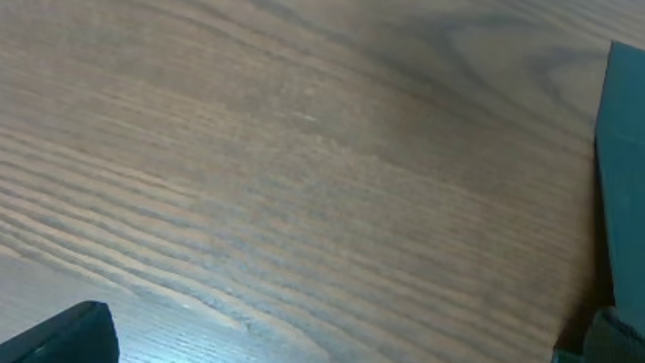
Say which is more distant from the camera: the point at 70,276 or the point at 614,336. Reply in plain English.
Between the point at 70,276 and the point at 614,336, the object deeper in the scene is the point at 70,276.
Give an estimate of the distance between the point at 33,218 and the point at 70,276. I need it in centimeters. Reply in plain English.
Taking depth into account, the point at 33,218 and the point at 70,276 are 4.8 cm apart.
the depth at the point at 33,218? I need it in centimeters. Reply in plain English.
The picture puts the point at 33,218 at a depth of 36.3 cm.
